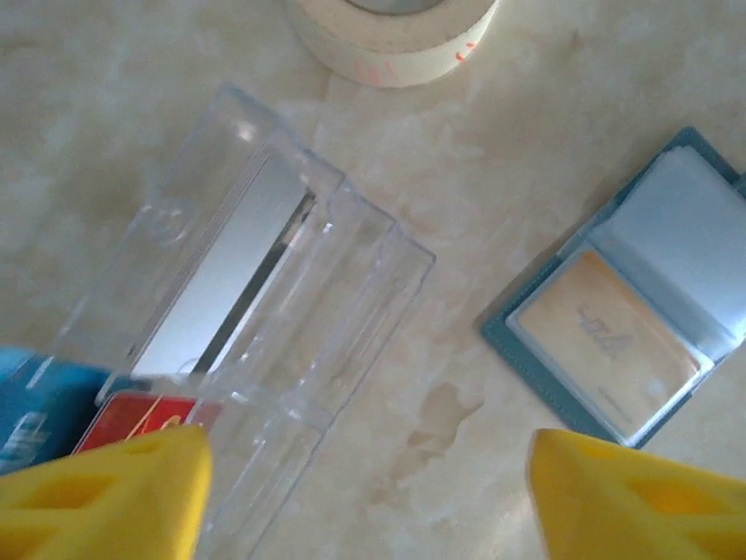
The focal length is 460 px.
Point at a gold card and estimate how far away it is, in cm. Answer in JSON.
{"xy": [610, 343], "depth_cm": 23.5}
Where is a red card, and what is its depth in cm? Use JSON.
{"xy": [131, 413], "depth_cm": 16.2}
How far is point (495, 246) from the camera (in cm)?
24.7
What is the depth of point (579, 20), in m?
0.252
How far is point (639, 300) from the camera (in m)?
0.236
